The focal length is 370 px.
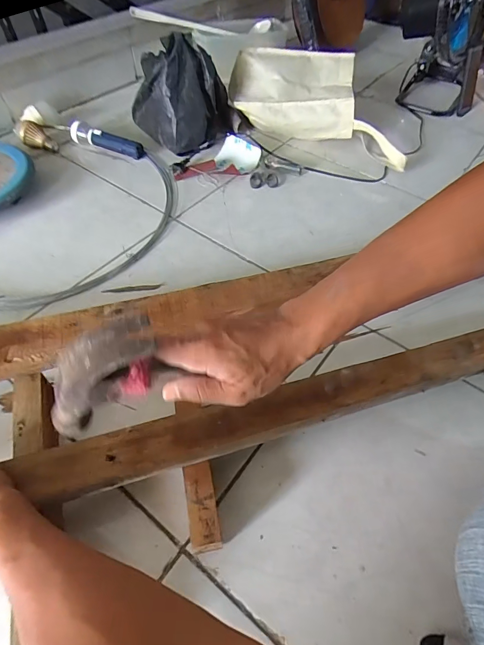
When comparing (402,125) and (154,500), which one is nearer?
(154,500)

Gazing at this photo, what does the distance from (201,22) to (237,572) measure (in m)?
1.228

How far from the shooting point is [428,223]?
299 millimetres

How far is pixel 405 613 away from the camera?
1.202ft

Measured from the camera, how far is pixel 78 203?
732 millimetres

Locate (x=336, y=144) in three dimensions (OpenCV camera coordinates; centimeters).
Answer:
(22.9, -43.4, 89.3)

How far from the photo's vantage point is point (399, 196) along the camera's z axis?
32.87 inches

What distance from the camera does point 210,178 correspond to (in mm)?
807

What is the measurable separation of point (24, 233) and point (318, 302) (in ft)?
1.990

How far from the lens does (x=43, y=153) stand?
0.825 m

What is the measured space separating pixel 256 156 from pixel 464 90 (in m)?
0.671

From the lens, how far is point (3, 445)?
454mm

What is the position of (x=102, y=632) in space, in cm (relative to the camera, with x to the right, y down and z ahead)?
(-6.8, 15.1, 17.9)

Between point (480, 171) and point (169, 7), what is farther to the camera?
point (169, 7)

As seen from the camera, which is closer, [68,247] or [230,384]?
[230,384]

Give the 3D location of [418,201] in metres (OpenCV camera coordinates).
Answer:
(0.404, -0.277, 0.843)

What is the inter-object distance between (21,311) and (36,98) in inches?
22.36

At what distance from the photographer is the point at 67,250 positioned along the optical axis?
2.222ft

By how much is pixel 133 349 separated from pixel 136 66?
1.093 meters

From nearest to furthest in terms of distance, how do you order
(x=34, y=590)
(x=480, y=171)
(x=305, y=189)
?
(x=34, y=590), (x=480, y=171), (x=305, y=189)

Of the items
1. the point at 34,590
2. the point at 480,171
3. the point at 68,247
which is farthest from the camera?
the point at 68,247

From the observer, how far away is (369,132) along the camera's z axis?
87.3 cm

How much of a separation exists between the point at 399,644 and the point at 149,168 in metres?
0.877
